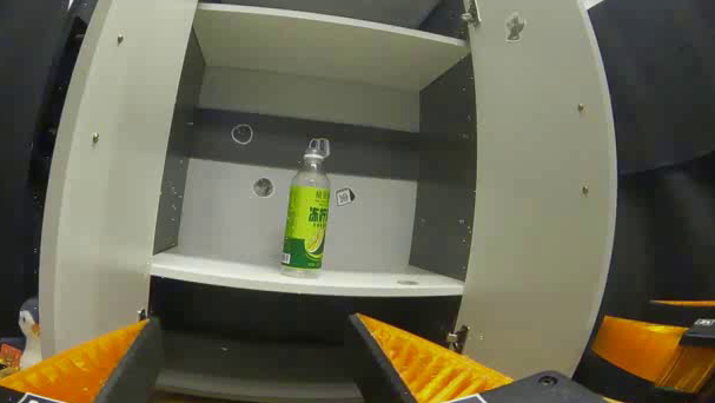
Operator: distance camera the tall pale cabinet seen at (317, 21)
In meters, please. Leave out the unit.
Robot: 0.515
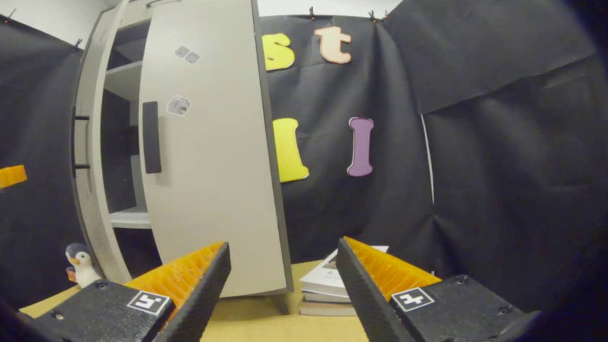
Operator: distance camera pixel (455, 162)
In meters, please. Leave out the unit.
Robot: 0.761
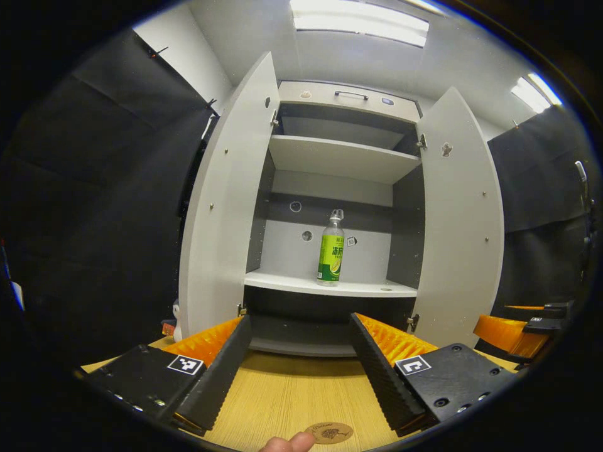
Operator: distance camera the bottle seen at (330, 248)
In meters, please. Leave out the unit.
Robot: 0.489
